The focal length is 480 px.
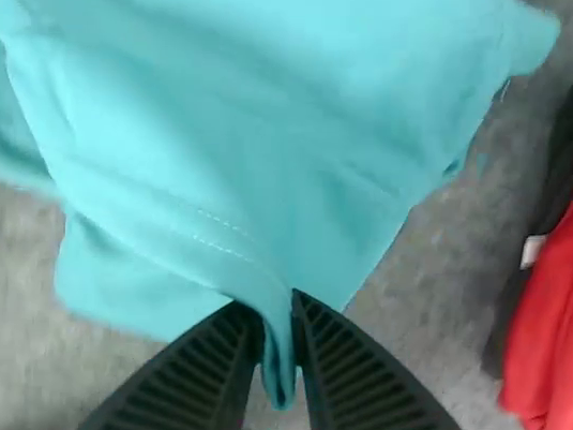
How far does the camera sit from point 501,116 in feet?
0.712

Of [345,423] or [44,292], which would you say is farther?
[44,292]

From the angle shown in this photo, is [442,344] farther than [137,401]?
Yes

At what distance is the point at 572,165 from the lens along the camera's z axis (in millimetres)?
199

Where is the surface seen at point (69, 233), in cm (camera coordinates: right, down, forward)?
(-10.0, 0.9, 23.1)

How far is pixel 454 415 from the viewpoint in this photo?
10.76 inches

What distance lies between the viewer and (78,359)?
10.47 inches

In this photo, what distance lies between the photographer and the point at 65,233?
23.6 cm

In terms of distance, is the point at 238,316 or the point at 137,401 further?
the point at 238,316

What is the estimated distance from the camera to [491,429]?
0.275m

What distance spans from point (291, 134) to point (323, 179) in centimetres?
2.3

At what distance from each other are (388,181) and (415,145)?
0.74 inches

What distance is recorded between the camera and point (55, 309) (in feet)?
0.840

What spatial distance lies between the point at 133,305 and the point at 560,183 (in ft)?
0.649

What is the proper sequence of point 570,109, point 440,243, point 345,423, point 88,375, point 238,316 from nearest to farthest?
point 345,423 < point 238,316 < point 570,109 < point 440,243 < point 88,375

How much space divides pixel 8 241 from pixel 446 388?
24.1cm

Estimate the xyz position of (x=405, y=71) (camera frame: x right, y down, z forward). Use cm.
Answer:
(4.8, -5.8, 19.4)

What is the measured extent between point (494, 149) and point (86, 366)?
23.8cm

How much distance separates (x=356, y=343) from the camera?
0.108 meters

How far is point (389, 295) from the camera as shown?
0.248m

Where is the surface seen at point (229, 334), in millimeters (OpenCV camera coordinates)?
(-13, 27, 111)

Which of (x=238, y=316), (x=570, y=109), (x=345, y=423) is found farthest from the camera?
(x=570, y=109)

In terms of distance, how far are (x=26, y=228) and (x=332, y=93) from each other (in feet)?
0.527
